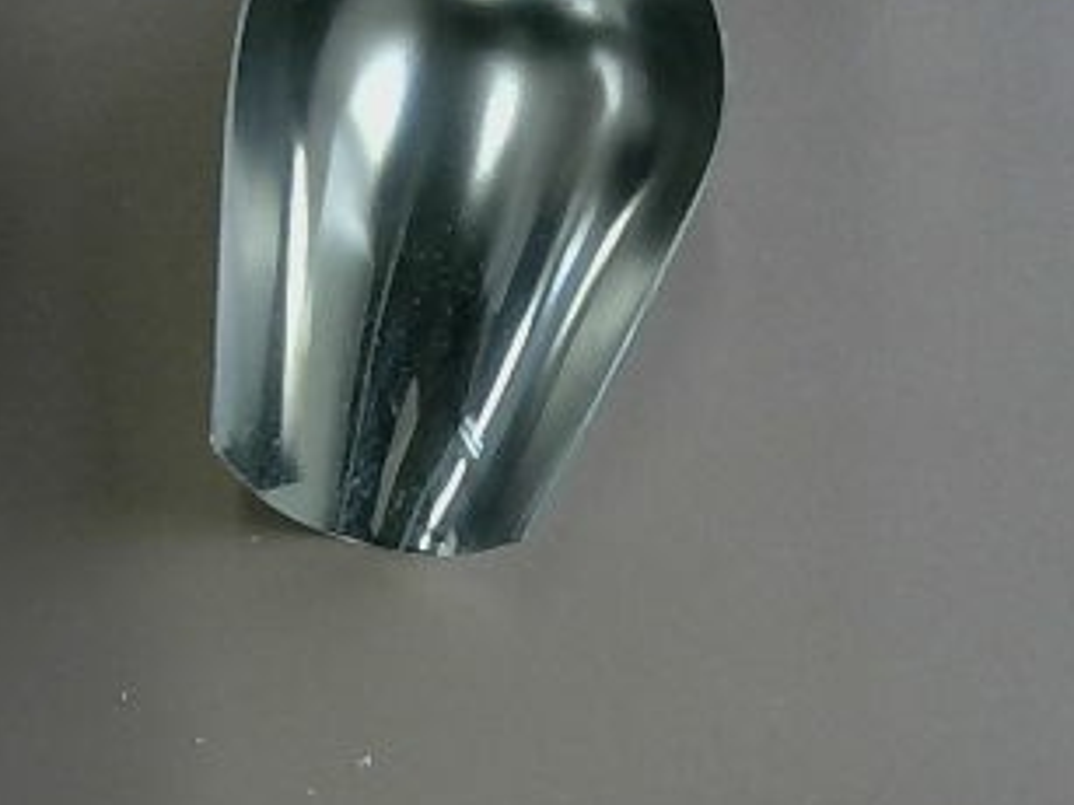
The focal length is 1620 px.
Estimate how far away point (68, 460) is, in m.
0.35
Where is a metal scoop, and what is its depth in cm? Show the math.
Position in the image: (474, 82)
Endpoints: (237, 57), (718, 103)
Apparent size = √((718 - 237)² + (103 - 57)²) = 483 px
Real size ≈ 9.5 cm
Distance = focal length · real size / apparent size = 1620 · 9.5 / 483 = 31.9 cm
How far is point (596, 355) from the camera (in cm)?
33.7
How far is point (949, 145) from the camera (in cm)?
36.5
